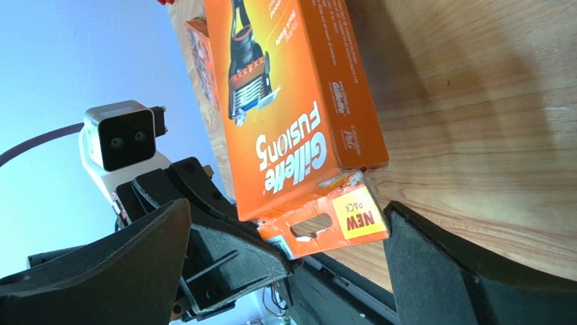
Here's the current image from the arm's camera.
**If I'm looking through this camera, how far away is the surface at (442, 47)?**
about 5.6 inches

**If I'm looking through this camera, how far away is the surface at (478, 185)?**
about 5.8 inches

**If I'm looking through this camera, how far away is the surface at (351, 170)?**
about 5.4 inches

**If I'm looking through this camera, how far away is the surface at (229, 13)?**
about 8.7 inches

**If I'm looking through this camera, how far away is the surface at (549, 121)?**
about 4.5 inches

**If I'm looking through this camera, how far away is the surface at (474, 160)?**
about 5.7 inches

